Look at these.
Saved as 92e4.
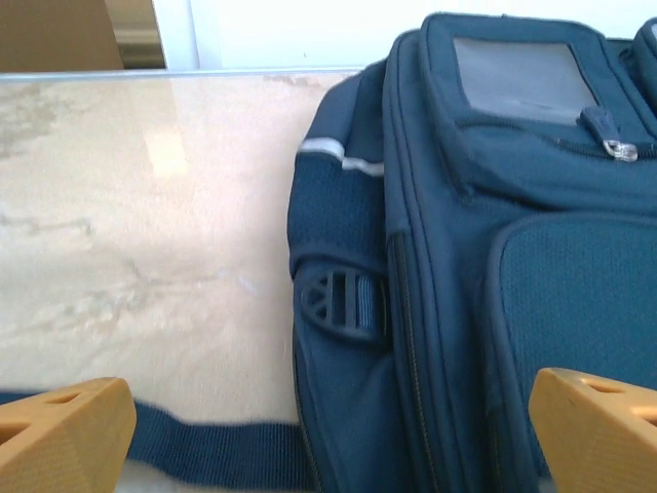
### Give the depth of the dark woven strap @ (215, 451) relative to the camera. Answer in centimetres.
about 15.1 cm

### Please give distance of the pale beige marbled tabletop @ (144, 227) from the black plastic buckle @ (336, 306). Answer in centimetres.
about 13.6 cm

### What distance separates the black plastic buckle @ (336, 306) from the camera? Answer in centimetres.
about 16.4 cm

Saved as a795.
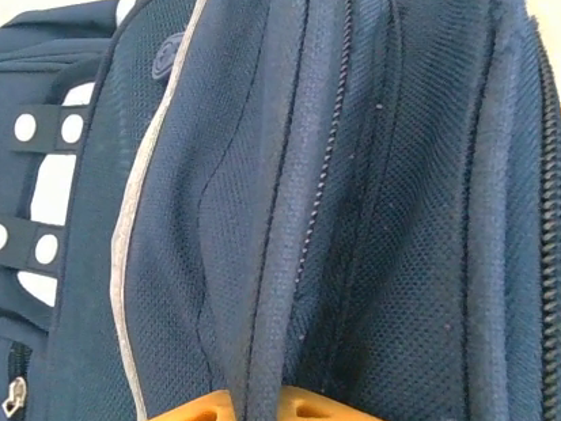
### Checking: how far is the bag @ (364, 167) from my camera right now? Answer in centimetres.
about 9.4 cm

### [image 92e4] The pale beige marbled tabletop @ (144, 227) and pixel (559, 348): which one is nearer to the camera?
pixel (559, 348)

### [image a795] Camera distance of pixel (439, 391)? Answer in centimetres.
about 8.0 cm

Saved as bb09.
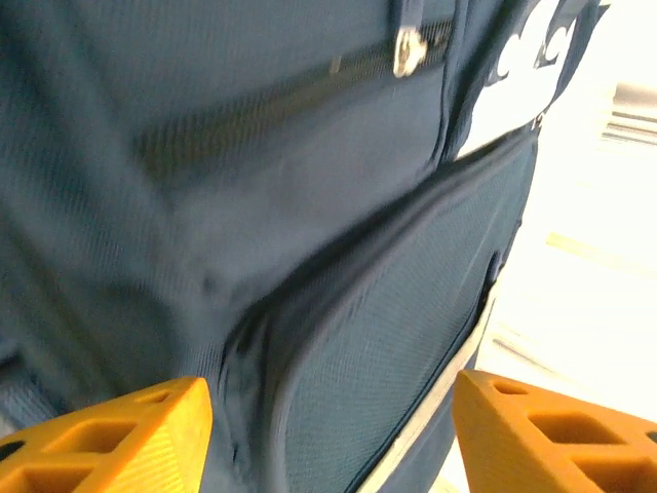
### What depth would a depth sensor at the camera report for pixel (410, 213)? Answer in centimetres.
about 15.7 cm

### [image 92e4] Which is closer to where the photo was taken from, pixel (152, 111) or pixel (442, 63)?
pixel (442, 63)

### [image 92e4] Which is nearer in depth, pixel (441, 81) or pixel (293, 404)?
pixel (293, 404)

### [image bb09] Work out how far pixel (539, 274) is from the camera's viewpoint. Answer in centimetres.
about 75.7 cm

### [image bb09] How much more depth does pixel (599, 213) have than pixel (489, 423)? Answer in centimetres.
about 64.9 cm

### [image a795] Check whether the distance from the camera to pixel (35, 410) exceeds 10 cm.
yes

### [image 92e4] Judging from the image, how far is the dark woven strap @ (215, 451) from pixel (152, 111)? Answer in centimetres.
about 27.6 cm

